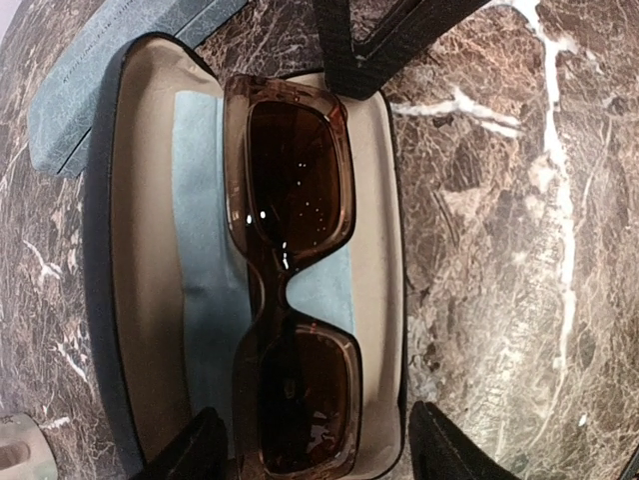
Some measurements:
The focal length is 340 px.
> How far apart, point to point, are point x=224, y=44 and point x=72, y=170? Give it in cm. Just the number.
12.1
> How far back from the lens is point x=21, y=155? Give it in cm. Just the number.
22.0
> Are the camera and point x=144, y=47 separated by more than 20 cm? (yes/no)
No
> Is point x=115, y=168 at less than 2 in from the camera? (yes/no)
No
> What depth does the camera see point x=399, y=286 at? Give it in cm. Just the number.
12.4
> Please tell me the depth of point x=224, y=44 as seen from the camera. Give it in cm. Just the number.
15.5
